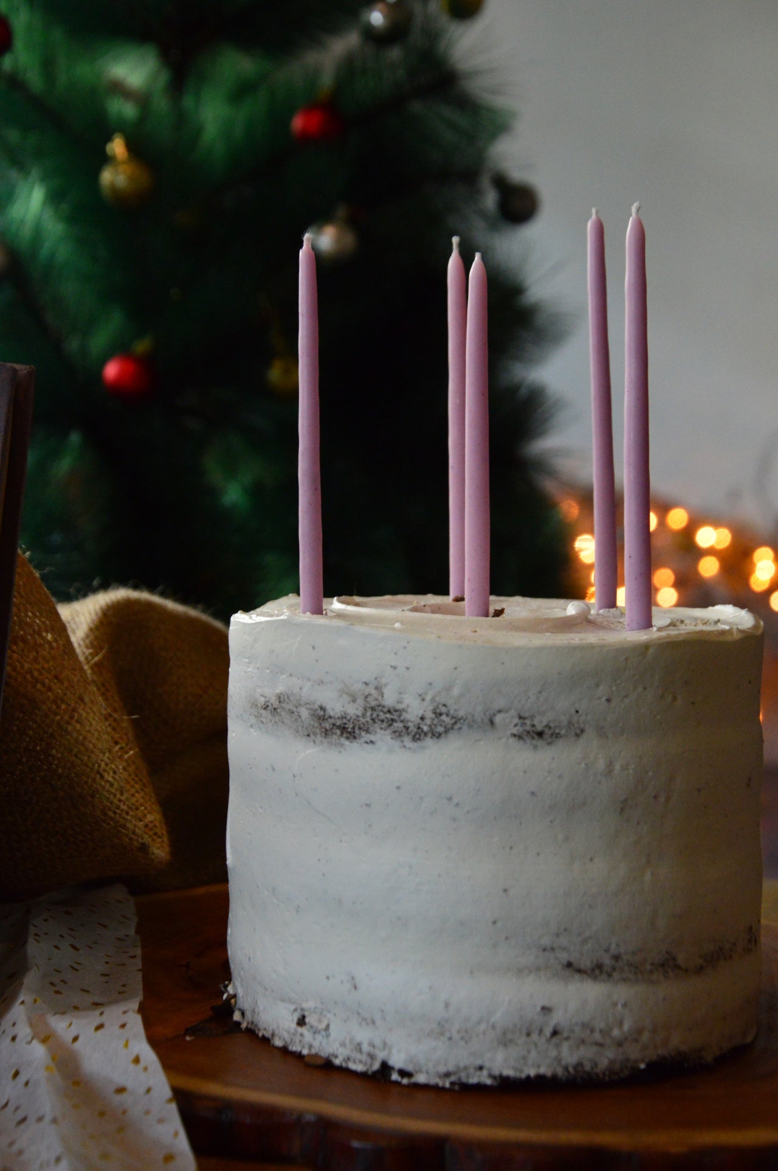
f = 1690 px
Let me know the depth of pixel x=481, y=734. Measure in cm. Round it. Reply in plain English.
Measured from the camera, pixel x=481, y=734 is 51 cm away.
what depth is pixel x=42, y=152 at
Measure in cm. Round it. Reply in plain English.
Pixel x=42, y=152 is at a depth of 105 cm.
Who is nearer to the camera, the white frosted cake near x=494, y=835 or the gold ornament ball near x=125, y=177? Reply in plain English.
Of the white frosted cake near x=494, y=835 and the gold ornament ball near x=125, y=177, the camera is closer to the white frosted cake.
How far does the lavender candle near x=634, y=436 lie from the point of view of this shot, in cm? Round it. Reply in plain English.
From the viewpoint of this photo, the lavender candle near x=634, y=436 is 53 cm away.
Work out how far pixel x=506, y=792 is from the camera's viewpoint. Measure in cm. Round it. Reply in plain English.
Pixel x=506, y=792 sits 51 cm from the camera.
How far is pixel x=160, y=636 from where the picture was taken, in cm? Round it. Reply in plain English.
As far as I can tell, pixel x=160, y=636 is 73 cm from the camera.
